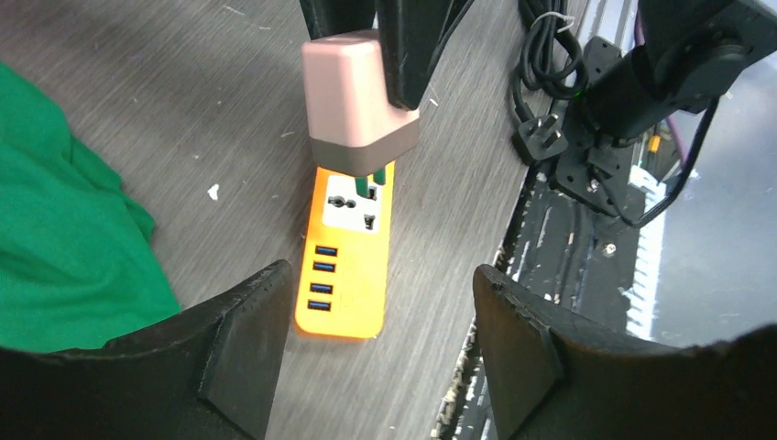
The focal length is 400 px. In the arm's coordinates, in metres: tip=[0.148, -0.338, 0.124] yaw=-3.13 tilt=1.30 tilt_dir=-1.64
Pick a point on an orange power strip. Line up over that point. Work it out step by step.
Orange power strip: at (341, 295)
Going straight down, the gripper lands at: (344, 309)
Gap right in the image ≈ -0.002 m
Gap up in the image ≈ 0.007 m
Image right, in the arm's axes = (cos(yaw), sin(yaw)) = (cos(-3.13), sin(-3.13)) = (-1.000, -0.012)
Image up, in the arm's axes = (-sin(yaw), cos(yaw)) = (0.012, -1.000)
Move = gap right × image right + gap up × image up = -0.002 × (-1.000, -0.012) + 0.007 × (0.012, -1.000) = (0.002, -0.007) m
Goal = tip + move = (0.148, -0.338) + (0.002, -0.007) = (0.150, -0.345) m
Length of the move = √(0.002² + (-0.007)²) = 0.007 m
Already lined up (within 0.02 m)? 0.007 < 0.02, so yes
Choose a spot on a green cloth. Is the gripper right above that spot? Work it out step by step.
Green cloth: at (84, 288)
Going straight down, the gripper lands at: (344, 309)
Gap right in the image ≈ -0.124 m
Gap up in the image ≈ 0.001 m
Image right, in the arm's axes = (cos(yaw), sin(yaw)) = (cos(-3.13), sin(-3.13)) = (-1.000, -0.012)
Image up, in the arm's axes = (-sin(yaw), cos(yaw)) = (0.012, -1.000)
Move = gap right × image right + gap up × image up = -0.124 × (-1.000, -0.012) + 0.001 × (0.012, -1.000) = (0.124, 0.000) m
Goal = tip + move = (0.148, -0.338) + (0.124, 0.000) = (0.272, -0.338) m
Length of the move = √(0.124² + 0.000²) = 0.124 m
Lined up (within 0.02 m)? 0.124 ≥ 0.02, so no
